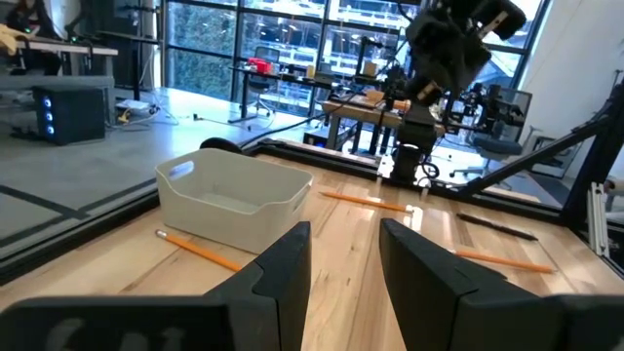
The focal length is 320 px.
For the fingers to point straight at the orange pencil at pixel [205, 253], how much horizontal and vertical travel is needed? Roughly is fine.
Left: 15 cm; down: 16 cm.
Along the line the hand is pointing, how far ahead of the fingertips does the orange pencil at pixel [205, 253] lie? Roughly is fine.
24 cm.
